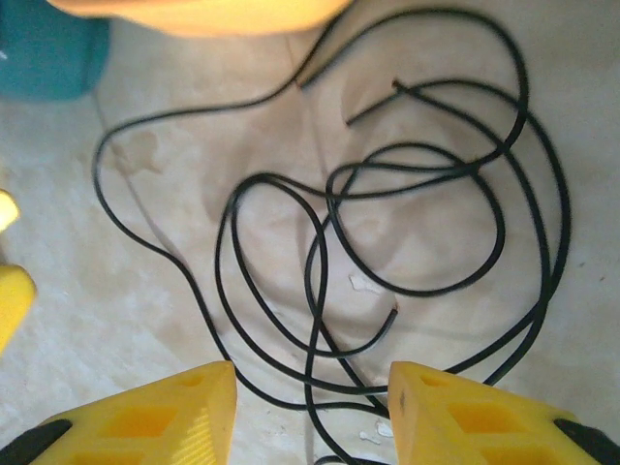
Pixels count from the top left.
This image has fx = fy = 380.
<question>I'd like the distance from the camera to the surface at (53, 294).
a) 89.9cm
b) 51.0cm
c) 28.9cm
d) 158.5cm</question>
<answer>c) 28.9cm</answer>
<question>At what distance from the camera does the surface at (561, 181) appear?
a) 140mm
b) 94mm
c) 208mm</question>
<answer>a) 140mm</answer>
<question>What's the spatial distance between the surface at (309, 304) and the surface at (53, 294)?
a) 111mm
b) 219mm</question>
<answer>b) 219mm</answer>
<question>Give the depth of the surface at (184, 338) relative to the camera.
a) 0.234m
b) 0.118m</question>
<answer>a) 0.234m</answer>
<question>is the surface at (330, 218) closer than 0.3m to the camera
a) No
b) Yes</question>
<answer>b) Yes</answer>
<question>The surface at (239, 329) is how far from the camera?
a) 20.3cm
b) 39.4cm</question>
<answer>a) 20.3cm</answer>
